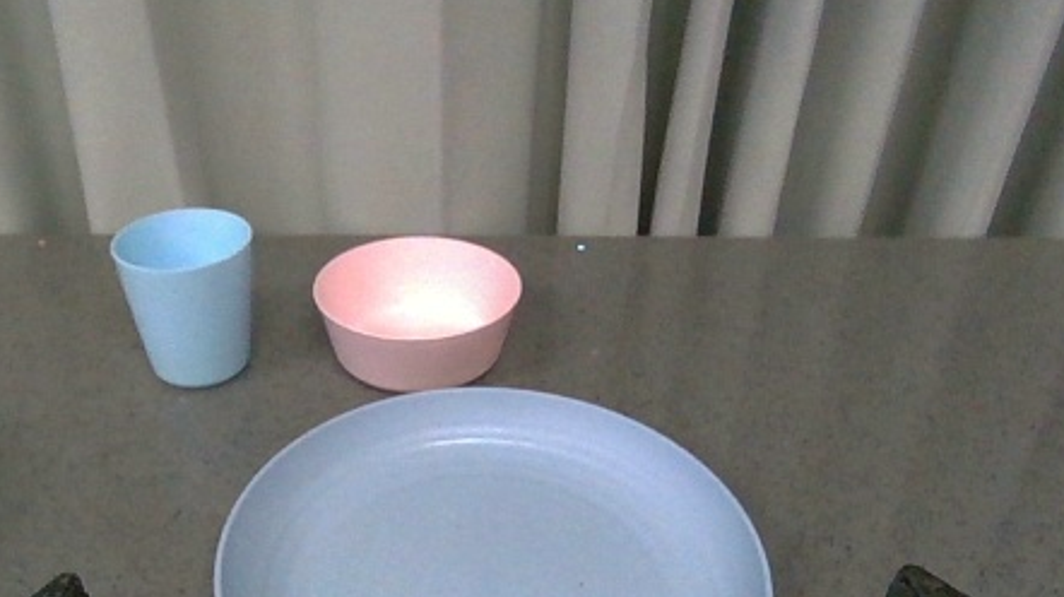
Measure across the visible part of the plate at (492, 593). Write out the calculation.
Physical span: about 21.8 cm
Opposite edges: (215, 593), (771, 593)
Span in pixels = 771 - 215 = 556 px
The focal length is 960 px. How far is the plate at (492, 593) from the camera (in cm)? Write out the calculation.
Depth = focal length * physical span / span in pixels = 960 * 21.8 / 556 = 37.6 cm
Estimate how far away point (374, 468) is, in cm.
46.7
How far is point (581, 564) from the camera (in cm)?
42.1
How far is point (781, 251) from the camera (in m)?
0.692
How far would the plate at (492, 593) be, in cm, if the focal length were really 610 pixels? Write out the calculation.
Depth = focal length * physical span / span in pixels = 610 * 21.8 / 556 = 23.9 cm
